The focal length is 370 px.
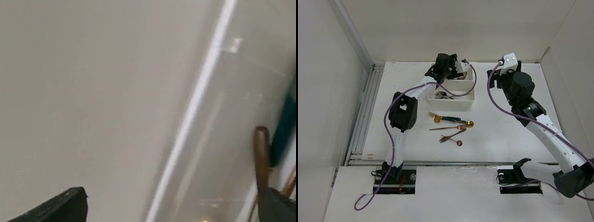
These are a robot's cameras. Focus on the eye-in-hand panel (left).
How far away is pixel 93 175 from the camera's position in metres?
0.343

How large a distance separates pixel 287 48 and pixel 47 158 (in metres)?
0.208

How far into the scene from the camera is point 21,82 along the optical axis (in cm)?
27.9

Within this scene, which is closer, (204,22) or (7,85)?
(7,85)

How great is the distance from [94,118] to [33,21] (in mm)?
93

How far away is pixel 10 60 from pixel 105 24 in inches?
3.04

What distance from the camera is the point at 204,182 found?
10.21 inches

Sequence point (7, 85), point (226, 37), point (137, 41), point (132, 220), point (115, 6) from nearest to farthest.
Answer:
1. point (226, 37)
2. point (7, 85)
3. point (115, 6)
4. point (137, 41)
5. point (132, 220)

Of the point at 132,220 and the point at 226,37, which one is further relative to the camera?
the point at 132,220

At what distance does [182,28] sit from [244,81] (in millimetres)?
119

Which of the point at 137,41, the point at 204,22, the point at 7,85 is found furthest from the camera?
the point at 204,22

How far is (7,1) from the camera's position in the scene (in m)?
0.256

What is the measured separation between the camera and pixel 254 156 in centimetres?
27.0

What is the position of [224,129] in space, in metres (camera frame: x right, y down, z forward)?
(0.053, 0.013, 0.249)

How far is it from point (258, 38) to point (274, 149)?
0.085m

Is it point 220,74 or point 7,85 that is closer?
point 220,74

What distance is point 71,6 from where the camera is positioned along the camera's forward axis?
28.1 centimetres

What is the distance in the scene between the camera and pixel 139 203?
390mm

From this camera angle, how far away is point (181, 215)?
0.260 m

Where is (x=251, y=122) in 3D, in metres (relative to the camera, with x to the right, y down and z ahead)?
(0.075, 0.009, 0.261)

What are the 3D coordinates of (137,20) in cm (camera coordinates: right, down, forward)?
(-0.8, -7.4, 31.4)

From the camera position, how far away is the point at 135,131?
1.160 ft

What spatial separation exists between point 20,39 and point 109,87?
0.268 ft
